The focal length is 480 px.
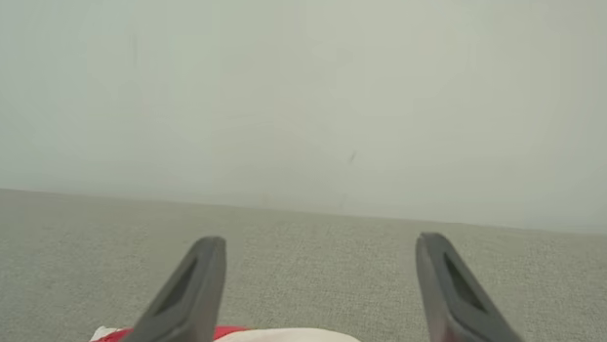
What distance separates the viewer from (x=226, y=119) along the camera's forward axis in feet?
2.028

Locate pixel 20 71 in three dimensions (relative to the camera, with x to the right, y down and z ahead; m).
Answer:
(-0.378, -0.130, 0.680)

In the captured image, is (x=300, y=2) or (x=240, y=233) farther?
(x=300, y=2)

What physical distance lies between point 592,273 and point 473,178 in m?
0.231

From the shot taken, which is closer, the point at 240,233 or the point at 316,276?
the point at 316,276

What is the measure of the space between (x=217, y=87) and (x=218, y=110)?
0.029 meters

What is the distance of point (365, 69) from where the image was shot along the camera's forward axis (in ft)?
1.795

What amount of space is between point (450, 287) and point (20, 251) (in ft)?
1.401

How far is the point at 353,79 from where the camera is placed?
0.555 m

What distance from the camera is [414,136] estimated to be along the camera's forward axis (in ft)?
1.833

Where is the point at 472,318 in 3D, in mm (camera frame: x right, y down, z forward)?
(30, 26, 80)

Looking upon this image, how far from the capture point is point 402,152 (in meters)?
0.570

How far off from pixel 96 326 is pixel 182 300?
260 mm

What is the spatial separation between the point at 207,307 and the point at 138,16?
576mm

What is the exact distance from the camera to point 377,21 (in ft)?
1.724

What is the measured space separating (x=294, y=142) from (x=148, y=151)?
208 millimetres

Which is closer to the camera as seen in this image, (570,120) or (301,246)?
(301,246)

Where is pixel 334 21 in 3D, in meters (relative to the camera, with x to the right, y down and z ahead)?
(0.034, -0.160, 0.538)

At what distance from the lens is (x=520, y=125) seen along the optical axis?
52.1cm

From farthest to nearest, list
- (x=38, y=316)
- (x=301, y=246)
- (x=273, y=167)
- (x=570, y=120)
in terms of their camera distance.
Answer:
(x=273, y=167) → (x=570, y=120) → (x=301, y=246) → (x=38, y=316)

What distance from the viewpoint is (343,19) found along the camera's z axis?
21.04 inches

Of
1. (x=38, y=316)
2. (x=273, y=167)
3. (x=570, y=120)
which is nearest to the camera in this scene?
(x=38, y=316)

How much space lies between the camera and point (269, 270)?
14.28 inches
